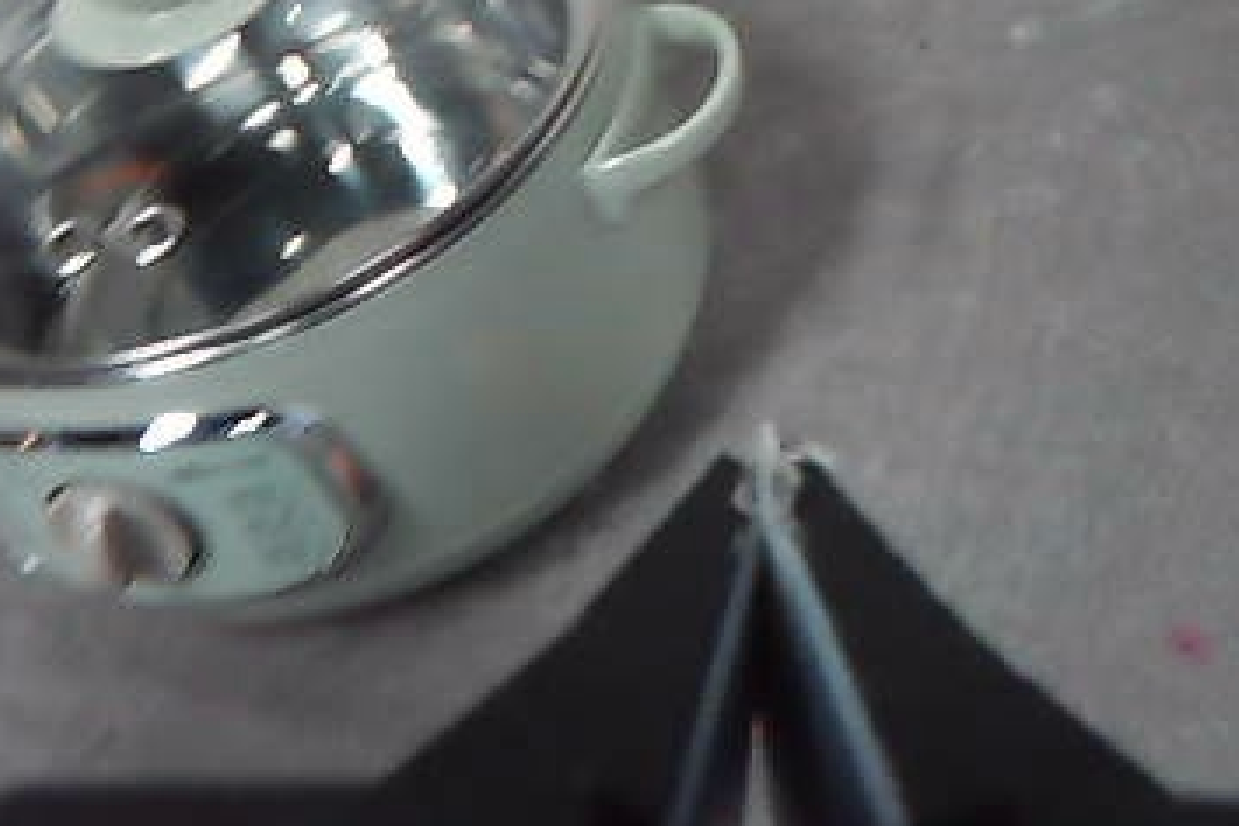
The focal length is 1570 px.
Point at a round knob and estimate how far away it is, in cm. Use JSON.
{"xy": [127, 537], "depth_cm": 40.2}
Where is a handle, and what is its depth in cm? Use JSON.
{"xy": [617, 173], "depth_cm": 42.7}
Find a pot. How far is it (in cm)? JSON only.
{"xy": [267, 225], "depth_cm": 54.4}
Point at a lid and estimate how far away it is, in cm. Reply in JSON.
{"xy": [197, 117], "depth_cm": 51.4}
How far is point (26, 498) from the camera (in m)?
0.408
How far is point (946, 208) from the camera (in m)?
0.554
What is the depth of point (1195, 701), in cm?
41.4
